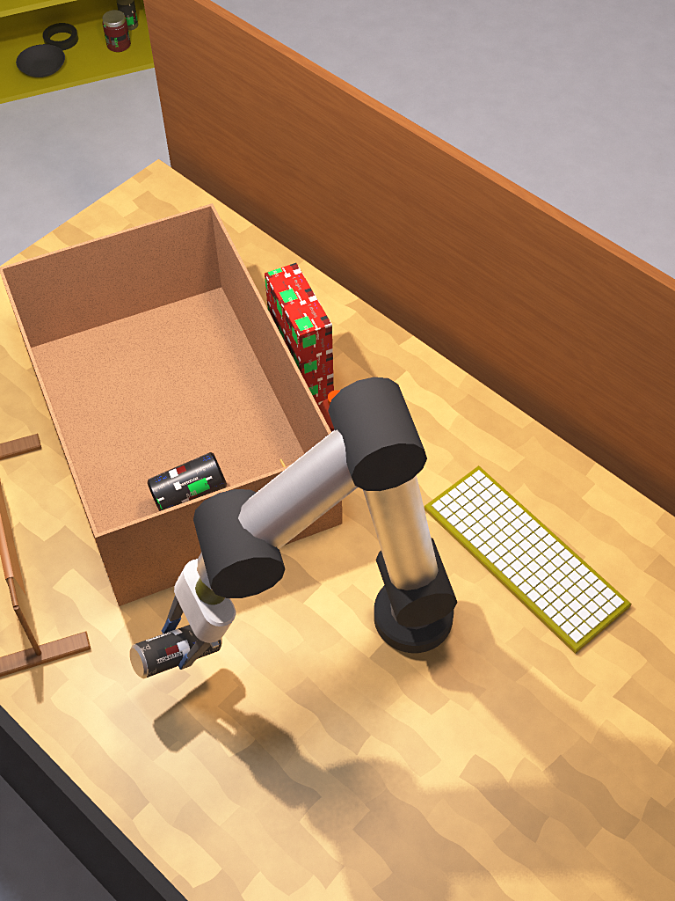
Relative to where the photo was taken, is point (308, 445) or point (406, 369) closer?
point (308, 445)

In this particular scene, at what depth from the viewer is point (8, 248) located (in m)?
3.403

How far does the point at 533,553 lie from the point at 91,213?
117.6cm

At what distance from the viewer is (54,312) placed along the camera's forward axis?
2.286m

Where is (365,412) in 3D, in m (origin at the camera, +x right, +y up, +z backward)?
(0.034, 0.047, -1.506)

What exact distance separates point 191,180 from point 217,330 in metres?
0.488

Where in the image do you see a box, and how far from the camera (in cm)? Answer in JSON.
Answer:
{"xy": [302, 327], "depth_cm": 206.6}

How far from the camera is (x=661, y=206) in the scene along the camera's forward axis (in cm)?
345.9

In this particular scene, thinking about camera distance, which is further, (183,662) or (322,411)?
(322,411)

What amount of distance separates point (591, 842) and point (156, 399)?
107.6cm

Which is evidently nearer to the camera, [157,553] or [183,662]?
[183,662]

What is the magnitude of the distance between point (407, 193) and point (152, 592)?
0.812 meters

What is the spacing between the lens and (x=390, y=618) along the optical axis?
1957mm

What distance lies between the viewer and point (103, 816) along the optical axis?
1714 mm

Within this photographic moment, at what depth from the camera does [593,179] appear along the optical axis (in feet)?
11.569

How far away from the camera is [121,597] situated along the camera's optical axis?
2000 millimetres

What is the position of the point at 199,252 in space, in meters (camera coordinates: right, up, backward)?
(-0.262, 0.373, -2.316)

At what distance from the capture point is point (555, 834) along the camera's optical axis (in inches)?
70.55
